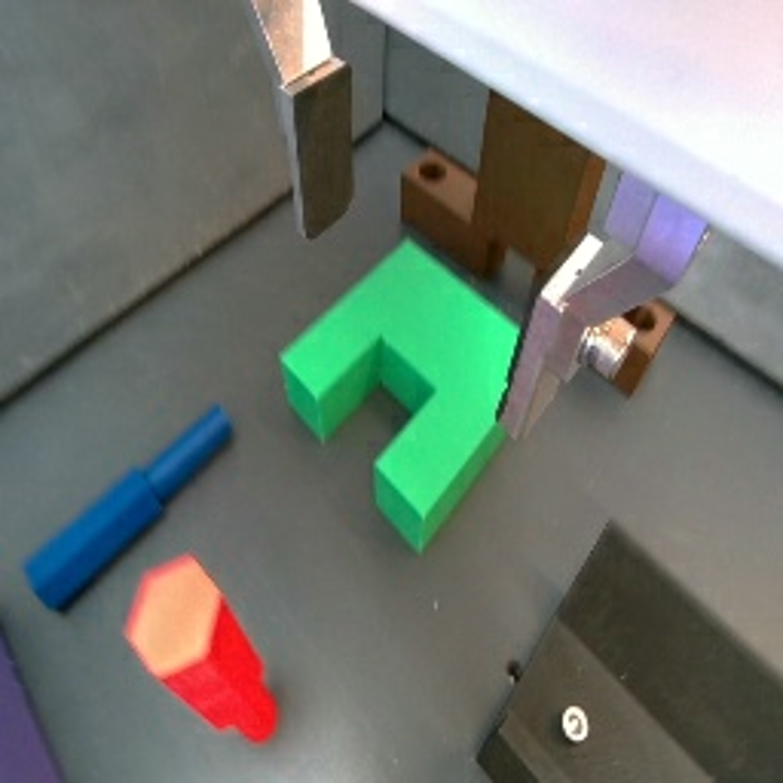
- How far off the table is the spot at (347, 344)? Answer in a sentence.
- The spot at (347, 344) is 29 millimetres above the table.
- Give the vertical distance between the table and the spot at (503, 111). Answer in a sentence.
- Measured up from the table, the spot at (503, 111) is at 88 millimetres.
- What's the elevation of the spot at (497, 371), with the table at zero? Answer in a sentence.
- Measured up from the table, the spot at (497, 371) is at 29 millimetres.
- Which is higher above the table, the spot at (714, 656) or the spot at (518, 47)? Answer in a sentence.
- Of the spot at (714, 656) and the spot at (518, 47), the spot at (518, 47) is higher.
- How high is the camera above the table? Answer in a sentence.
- The lens's height over the table is 220 millimetres.
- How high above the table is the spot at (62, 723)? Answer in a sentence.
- The spot at (62, 723) is 0 millimetres above the table.
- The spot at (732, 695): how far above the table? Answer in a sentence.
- Measured up from the table, the spot at (732, 695) is at 27 millimetres.
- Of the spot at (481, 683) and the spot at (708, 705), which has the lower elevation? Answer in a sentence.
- The one that's lower is the spot at (481, 683).
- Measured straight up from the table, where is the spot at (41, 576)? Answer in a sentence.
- Relative to the table, the height of the spot at (41, 576) is 21 millimetres.
